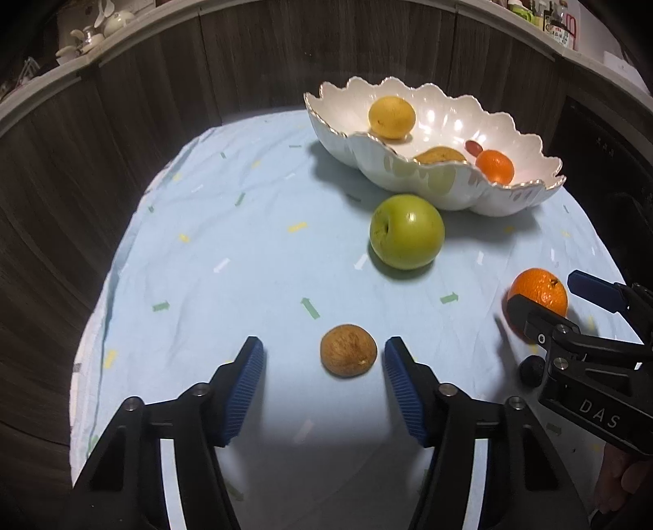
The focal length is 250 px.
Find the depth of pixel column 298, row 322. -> 141 mm
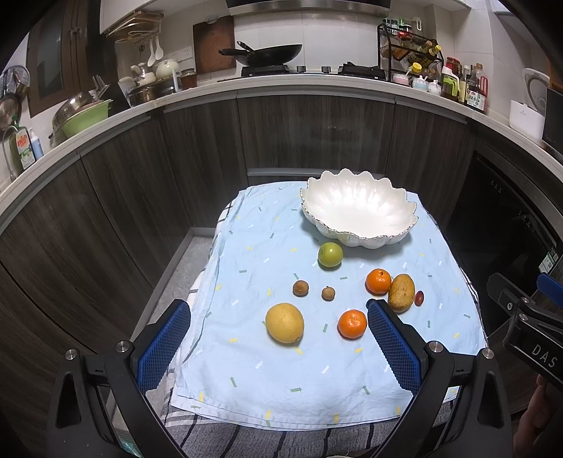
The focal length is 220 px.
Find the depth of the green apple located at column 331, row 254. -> 388 mm
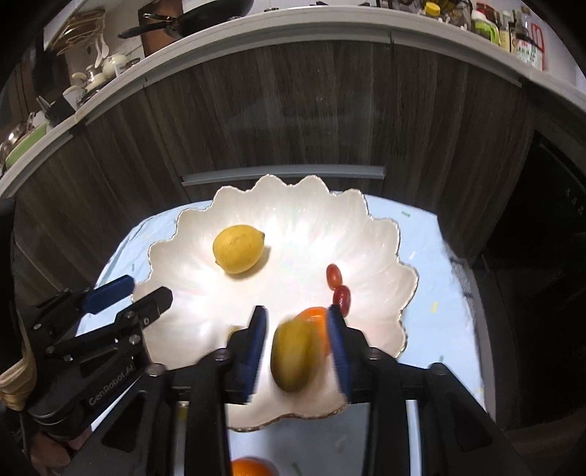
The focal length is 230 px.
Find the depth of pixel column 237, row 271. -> 252 mm
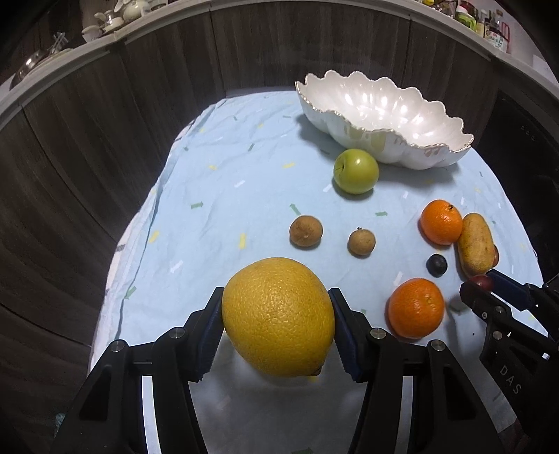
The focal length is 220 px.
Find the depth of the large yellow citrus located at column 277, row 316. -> 79 mm
